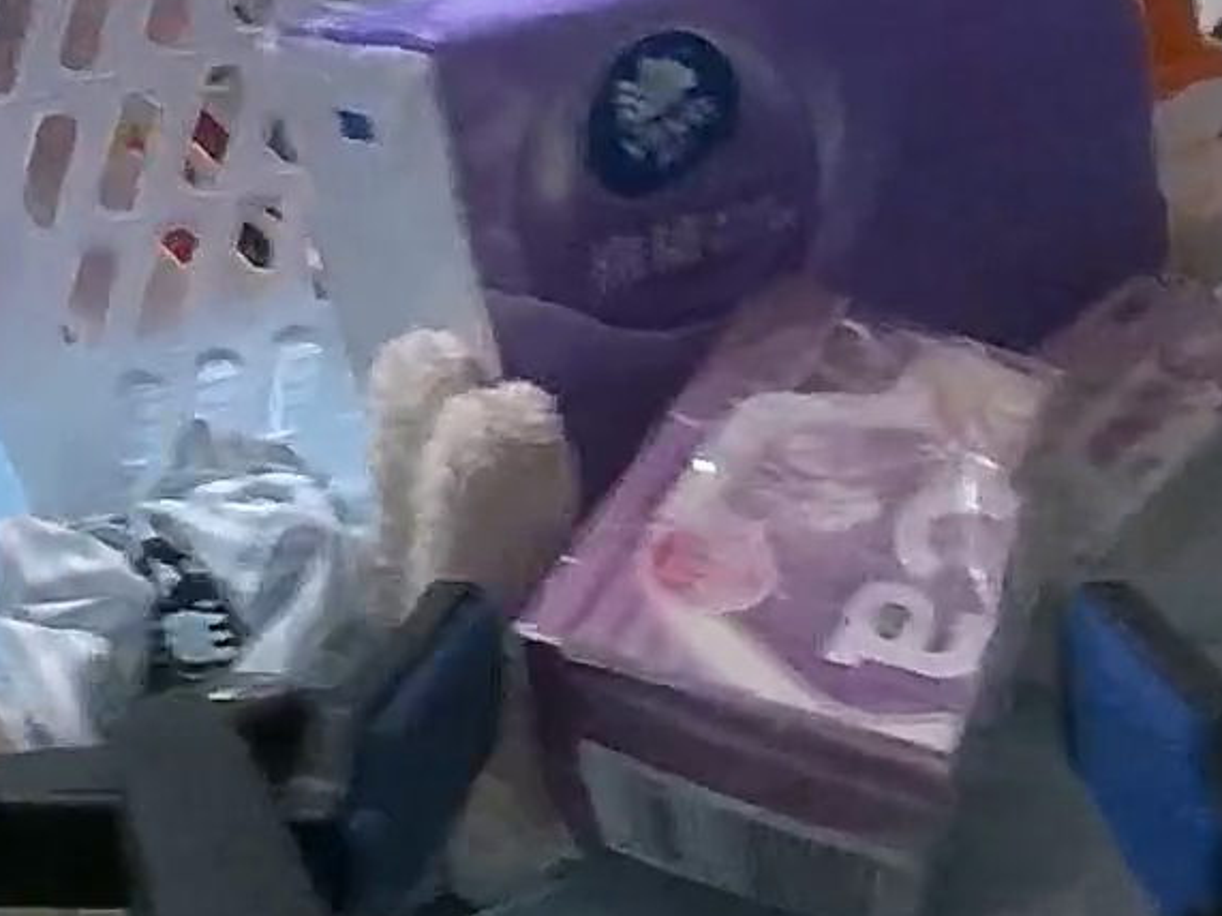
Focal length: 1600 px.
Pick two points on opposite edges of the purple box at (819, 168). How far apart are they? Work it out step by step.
True size ≈ 13.0 cm
Opposite edges: (327, 290), (1150, 87)
Size in pixels = √((1150 − 327)² + (290 − 87)²) = 848 px
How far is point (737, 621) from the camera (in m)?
0.15
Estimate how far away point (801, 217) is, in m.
0.21
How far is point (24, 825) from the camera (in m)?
0.09
